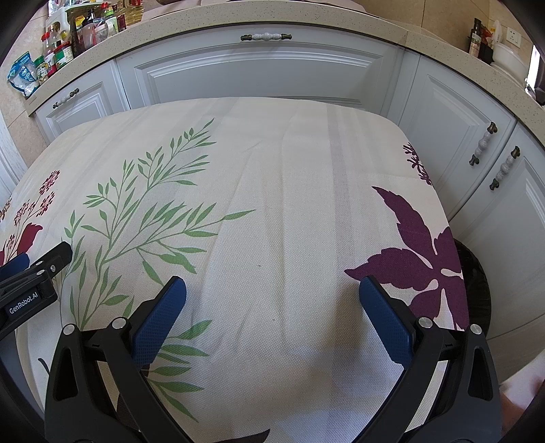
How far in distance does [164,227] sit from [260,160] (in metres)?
0.094

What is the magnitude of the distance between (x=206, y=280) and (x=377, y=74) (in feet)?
2.190

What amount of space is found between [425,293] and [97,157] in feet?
1.186

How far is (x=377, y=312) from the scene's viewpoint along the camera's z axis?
85 mm

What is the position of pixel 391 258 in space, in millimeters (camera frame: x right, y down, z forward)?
(76, 25, 119)

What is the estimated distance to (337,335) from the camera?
0.094 meters

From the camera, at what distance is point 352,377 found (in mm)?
79

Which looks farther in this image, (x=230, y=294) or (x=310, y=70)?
(x=310, y=70)

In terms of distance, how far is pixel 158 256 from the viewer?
0.119 m

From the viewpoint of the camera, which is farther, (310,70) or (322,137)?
(310,70)

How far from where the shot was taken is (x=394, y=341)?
0.217ft

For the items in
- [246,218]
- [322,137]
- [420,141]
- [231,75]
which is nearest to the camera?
[246,218]

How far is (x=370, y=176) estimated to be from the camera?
16.3cm

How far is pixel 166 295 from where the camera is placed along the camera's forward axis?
8.4 centimetres

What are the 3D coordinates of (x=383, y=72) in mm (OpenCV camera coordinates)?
(326, -435, 445)

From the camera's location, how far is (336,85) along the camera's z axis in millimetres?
483

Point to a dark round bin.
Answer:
[475, 283]

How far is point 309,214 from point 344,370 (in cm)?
9.9
